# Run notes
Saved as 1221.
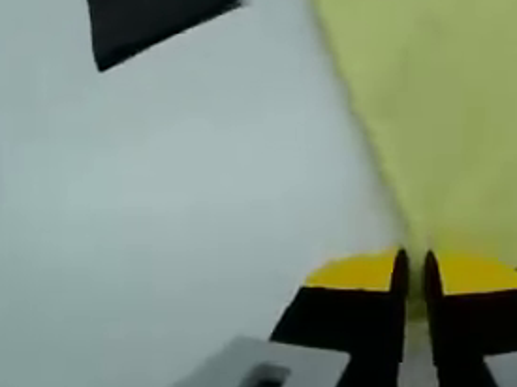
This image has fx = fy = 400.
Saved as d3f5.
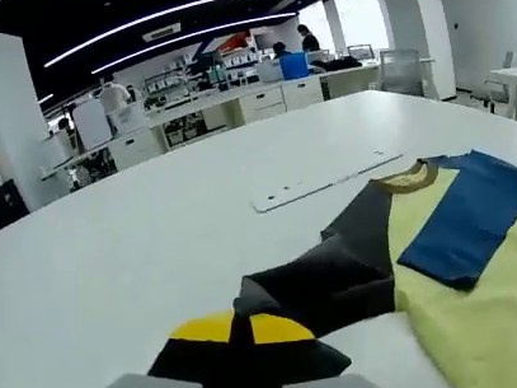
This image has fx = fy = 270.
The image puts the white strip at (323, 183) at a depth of 42 centimeters.
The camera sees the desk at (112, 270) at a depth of 35 centimeters.
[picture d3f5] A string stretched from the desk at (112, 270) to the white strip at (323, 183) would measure 35 centimeters.
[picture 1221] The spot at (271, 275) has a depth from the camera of 14 centimeters.
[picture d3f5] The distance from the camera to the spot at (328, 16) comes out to 536 centimeters.
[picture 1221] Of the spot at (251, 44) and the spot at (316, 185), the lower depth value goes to the spot at (316, 185).
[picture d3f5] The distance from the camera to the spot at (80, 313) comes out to 27 centimeters.
